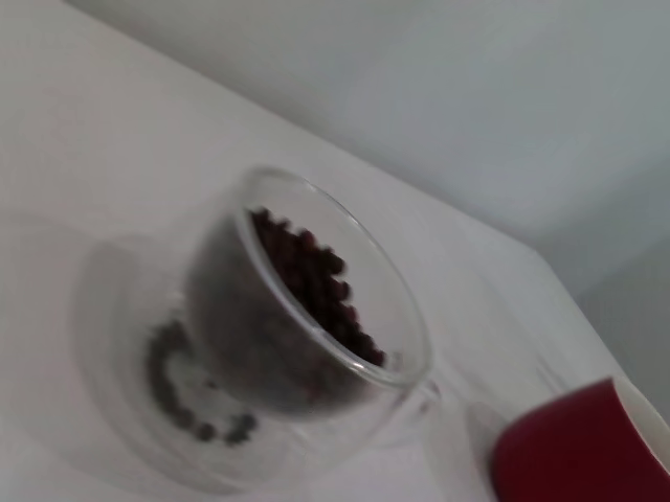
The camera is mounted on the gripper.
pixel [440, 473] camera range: 333 mm
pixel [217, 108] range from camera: 413 mm
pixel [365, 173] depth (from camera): 556 mm
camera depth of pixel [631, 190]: 855 mm
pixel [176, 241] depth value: 290 mm
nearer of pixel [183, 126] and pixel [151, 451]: pixel [151, 451]
